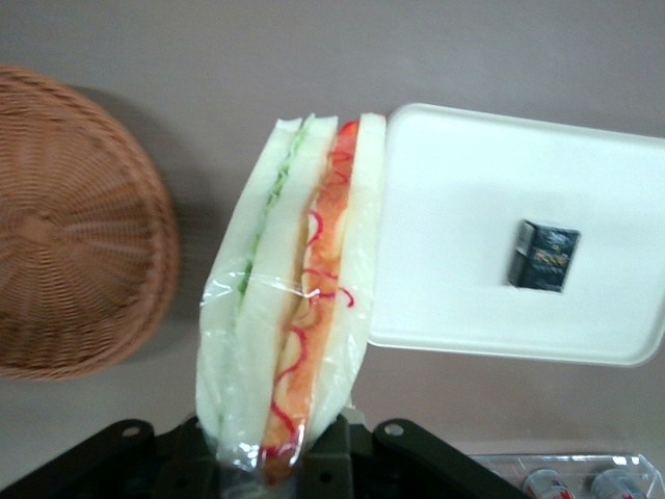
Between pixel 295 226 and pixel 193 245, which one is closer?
pixel 295 226

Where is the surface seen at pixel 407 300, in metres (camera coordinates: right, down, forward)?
(0.082, 0.052, 0.459)

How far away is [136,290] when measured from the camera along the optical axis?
1.381 ft

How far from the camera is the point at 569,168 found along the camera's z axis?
1.393 ft

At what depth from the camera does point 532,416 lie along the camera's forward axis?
0.519 meters

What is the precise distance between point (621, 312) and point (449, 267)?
8.88 inches

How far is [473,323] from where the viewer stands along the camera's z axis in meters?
0.473

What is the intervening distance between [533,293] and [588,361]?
0.126 metres

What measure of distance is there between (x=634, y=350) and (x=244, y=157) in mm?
519

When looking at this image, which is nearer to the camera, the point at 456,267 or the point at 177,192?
the point at 177,192

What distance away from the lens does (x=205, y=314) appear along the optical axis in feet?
0.384

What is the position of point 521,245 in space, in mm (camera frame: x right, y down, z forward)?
(203, -10, 439)

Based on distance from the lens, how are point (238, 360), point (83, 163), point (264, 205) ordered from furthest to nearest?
point (83, 163)
point (264, 205)
point (238, 360)

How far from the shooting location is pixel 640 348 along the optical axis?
0.497 meters

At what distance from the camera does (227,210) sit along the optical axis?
0.416m

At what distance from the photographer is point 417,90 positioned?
1.291 ft

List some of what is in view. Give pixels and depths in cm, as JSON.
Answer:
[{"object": "basket", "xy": [72, 229], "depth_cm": 39.7}, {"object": "tray", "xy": [458, 261], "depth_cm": 44.8}]

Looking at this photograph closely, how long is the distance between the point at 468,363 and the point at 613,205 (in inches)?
9.47
